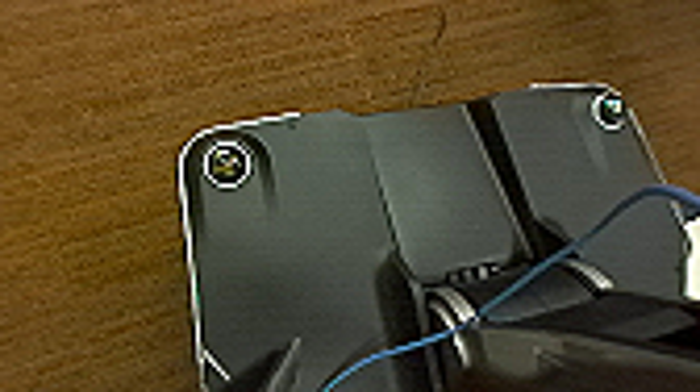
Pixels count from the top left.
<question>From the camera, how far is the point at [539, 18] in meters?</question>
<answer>0.904 metres</answer>
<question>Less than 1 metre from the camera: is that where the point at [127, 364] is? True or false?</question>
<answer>true</answer>
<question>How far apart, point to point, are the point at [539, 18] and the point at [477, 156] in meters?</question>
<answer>0.583 metres</answer>
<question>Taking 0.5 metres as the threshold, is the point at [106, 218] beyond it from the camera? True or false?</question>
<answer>true</answer>
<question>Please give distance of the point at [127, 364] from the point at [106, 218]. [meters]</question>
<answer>0.250 metres</answer>
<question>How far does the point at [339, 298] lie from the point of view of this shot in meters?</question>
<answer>0.421 metres</answer>
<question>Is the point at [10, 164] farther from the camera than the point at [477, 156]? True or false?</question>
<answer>true</answer>
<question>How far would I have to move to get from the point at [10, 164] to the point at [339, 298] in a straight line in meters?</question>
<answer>0.646 metres</answer>
